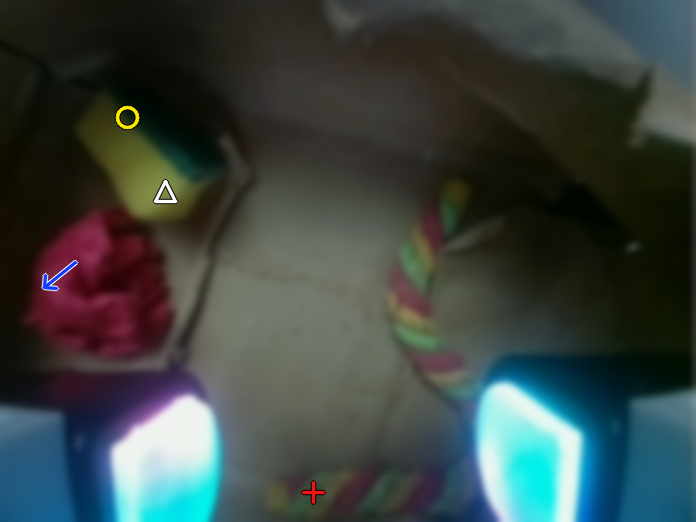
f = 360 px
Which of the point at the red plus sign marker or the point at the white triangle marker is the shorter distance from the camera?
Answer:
the point at the white triangle marker
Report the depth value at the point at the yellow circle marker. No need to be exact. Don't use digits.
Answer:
thirteen centimetres
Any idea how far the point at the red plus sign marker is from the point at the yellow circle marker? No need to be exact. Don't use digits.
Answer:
eighteen centimetres
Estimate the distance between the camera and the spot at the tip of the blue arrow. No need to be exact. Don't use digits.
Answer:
thirteen centimetres
